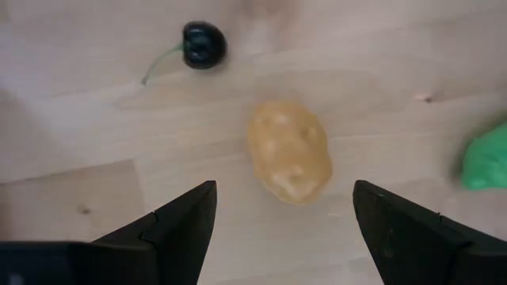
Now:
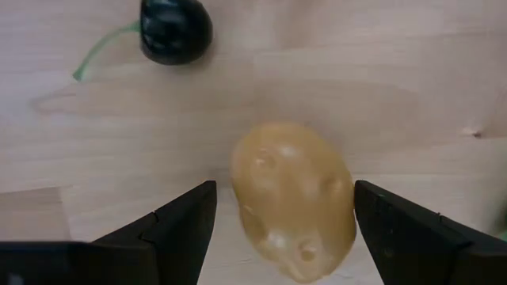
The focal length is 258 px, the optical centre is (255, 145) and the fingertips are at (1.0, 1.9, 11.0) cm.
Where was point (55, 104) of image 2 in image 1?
[129, 103]
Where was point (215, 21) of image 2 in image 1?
[228, 39]
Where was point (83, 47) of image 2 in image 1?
[145, 64]
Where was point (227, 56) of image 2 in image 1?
[239, 60]
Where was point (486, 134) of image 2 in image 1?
[436, 99]
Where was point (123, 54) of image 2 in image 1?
[172, 66]
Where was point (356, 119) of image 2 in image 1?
[333, 96]
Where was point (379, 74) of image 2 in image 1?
[347, 62]
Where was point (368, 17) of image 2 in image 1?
[335, 23]
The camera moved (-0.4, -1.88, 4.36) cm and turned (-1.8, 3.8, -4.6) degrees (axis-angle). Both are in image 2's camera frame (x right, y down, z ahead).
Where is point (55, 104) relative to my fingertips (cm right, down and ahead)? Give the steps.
Same point in image 1: (129, 103)
Lens distortion: small
Without the rotation = (129, 103) rotated by (1.8, -3.8, 4.6) degrees = (111, 82)
Parallax in x = 111 − 55 = 56 px
Pixels from centre = 111 − 255 = -144 px
Depth = (focal length × move right − pixels from centre × move ahead) ÷ parallax = (258 × (-0.4) − (-144) × 4.36) ÷ 56 = (-103.2 − (-627.84)) ÷ 56 = 524.64 ÷ 56 = 9.4 cm
Right of the camera = (x − centre x) × depth ÷ focal length = (55 − 255) × 9.4 ÷ 258 = -7.3 cm
Down from the camera = (y − centre y) × depth ÷ focal length = (104 − 145) × 9.4 ÷ 258 = -1.5 cm
Offset = (right, down, depth) − fingertips = (-7.3, -1.5, 9.4) − (1.0, 1.9, 11.0) = (-8.3, -3.4, -1.6) cm
Would closing now pinch that exact spot? no
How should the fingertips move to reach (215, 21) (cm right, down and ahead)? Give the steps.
Same point in image 1: (228, 39)
Lens distortion: small
Without the rotation = (228, 39) rotated by (1.8, -3.8, 4.6) degrees = (219, 26)
Parallax in y = 26 − 21 = 5 px, too small to triangulate
Depth ≈ 9.2 cm
Right of the camera = (x − centre x) × depth ÷ focal length = (215 − 255) × 9.2 ÷ 258 = -1.4 cm
Down from the camera = (y − centre y) × depth ÷ focal length = (21 − 145) × 9.2 ÷ 258 = -4.4 cm
Offset = (right, down, depth) − fingertips = (-1.4, -4.4, 9.2) − (1.0, 1.9, 11.0) = (-2.4, -6.3, -1.8) cm
Would closing now pinch that exact spot? no
